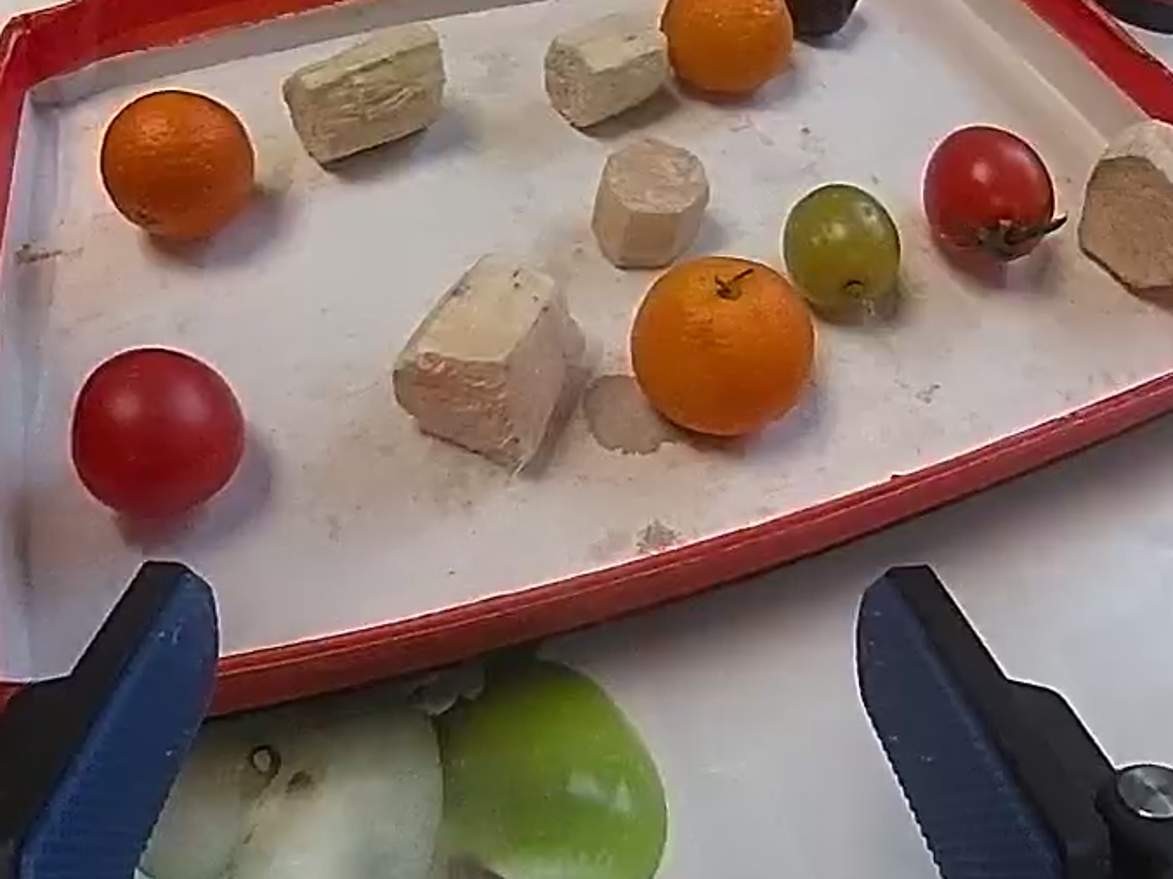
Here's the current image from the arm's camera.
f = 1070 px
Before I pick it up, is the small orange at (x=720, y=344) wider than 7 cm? Nope
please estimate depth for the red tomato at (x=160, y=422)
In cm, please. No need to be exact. 18 cm
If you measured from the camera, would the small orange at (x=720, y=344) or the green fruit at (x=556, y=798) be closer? The green fruit
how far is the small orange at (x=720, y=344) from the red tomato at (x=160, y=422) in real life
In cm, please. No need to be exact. 10 cm
